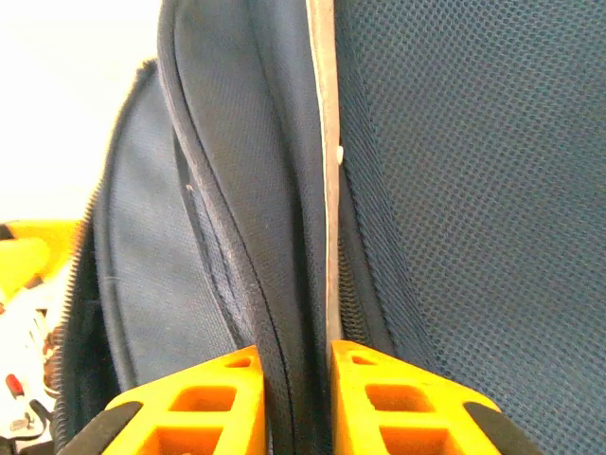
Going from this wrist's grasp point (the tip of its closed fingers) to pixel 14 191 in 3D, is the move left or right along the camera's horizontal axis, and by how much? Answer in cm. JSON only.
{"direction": "left", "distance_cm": 49.5}

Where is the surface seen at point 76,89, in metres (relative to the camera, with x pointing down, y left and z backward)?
(-0.233, 0.389, -0.623)

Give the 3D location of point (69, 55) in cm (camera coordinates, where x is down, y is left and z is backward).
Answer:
(-27.9, 38.5, -59.9)

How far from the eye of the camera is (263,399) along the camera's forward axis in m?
0.068

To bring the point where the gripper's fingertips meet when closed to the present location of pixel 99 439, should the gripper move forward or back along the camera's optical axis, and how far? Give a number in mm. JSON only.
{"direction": "back", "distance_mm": 40}

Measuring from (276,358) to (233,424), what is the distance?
1.7 centimetres

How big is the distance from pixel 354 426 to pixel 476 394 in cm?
2.5

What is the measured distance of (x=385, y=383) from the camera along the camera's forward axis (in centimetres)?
7.1

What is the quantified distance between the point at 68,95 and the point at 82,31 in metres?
0.105

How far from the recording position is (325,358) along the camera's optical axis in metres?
0.083

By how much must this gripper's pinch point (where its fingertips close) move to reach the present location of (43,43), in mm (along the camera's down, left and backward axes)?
(-322, 410, -478)

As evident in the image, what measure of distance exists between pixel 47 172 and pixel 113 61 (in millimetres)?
227

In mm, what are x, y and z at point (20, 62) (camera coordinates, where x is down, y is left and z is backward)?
(-252, 437, -563)

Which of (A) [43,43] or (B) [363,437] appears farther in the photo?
(A) [43,43]

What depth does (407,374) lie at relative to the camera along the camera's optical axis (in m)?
0.073

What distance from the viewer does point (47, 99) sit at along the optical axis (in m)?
0.603

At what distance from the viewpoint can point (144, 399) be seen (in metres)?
0.064

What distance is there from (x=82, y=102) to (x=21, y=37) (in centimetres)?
11.7

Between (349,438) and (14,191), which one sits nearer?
(349,438)

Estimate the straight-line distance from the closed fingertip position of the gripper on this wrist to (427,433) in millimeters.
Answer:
39

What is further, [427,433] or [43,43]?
[43,43]

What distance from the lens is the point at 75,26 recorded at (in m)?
0.589

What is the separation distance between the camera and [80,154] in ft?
2.184

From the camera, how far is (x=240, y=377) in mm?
73

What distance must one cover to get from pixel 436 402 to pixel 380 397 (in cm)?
1.2
